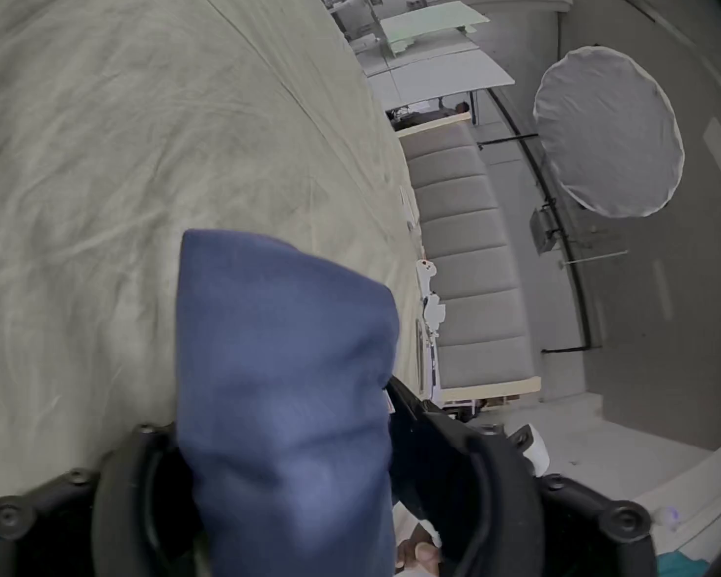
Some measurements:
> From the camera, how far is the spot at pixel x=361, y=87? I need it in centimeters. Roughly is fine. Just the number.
54
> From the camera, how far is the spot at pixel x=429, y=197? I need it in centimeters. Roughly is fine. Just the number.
110
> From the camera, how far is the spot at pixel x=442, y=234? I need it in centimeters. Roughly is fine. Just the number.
107
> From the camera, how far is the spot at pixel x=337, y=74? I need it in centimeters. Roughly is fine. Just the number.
36
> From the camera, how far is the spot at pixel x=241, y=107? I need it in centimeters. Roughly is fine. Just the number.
12
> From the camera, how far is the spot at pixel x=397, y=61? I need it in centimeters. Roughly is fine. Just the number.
284
